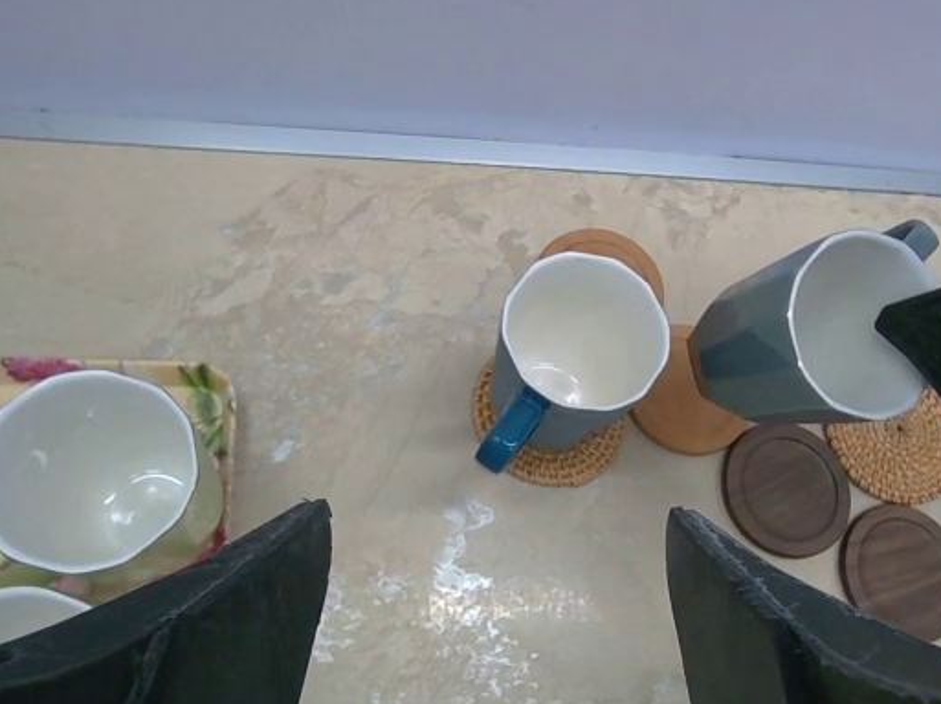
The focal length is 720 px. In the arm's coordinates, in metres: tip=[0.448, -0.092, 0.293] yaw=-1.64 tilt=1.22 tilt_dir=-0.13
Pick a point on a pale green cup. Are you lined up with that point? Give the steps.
Pale green cup: pixel (83, 470)
Spot straight below the gripper: (432, 626)
Error right in the picture ≈ -0.165 m
Error up in the picture ≈ 0.059 m
Picture right, in the arm's axes = (cos(yaw), sin(yaw)) = (cos(-1.64), sin(-1.64)) = (-0.069, -0.998)
Picture up, in the arm's axes = (-sin(yaw), cos(yaw)) = (0.998, -0.069)
Move = error right * picture right + error up * picture up = -0.165 * (-0.069, -0.998) + 0.059 * (0.998, -0.069) = (0.070, 0.161) m
Target = tip + move = (0.448, -0.092) + (0.070, 0.161) = (0.518, 0.069) m
Length of the move = sqrt(0.070^2 + 0.161^2) = 0.176 m
Lined up (within 0.02 m)? 0.176 >= 0.02, so no
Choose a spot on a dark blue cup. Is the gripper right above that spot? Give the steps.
Dark blue cup: pixel (573, 349)
Spot straight below the gripper: (432, 626)
Error right in the picture ≈ 0.070 m
Error up in the picture ≈ 0.151 m
Picture right, in the arm's axes = (cos(yaw), sin(yaw)) = (cos(-1.64), sin(-1.64)) = (-0.069, -0.998)
Picture up, in the arm's axes = (-sin(yaw), cos(yaw)) = (0.998, -0.069)
Move = error right * picture right + error up * picture up = 0.070 * (-0.069, -0.998) + 0.151 * (0.998, -0.069) = (0.146, -0.080) m
Target = tip + move = (0.448, -0.092) + (0.146, -0.080) = (0.594, -0.172) m
Length of the move = sqrt(0.146^2 + (-0.080)^2) = 0.166 m
Lined up (within 0.02 m)? 0.166 >= 0.02, so no
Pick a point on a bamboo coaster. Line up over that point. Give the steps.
Bamboo coaster: pixel (675, 409)
Spot straight below the gripper: (432, 626)
Error right in the picture ≈ 0.150 m
Error up in the picture ≈ 0.137 m
Picture right, in the arm's axes = (cos(yaw), sin(yaw)) = (cos(-1.64), sin(-1.64)) = (-0.069, -0.998)
Picture up, in the arm's axes = (-sin(yaw), cos(yaw)) = (0.998, -0.069)
Move = error right * picture right + error up * picture up = 0.150 * (-0.069, -0.998) + 0.137 * (0.998, -0.069) = (0.126, -0.159) m
Target = tip + move = (0.448, -0.092) + (0.126, -0.159) = (0.574, -0.251) m
Length of the move = sqrt(0.126^2 + (-0.159)^2) = 0.203 m
Already lined up (within 0.02 m)? 0.203 >= 0.02, so no
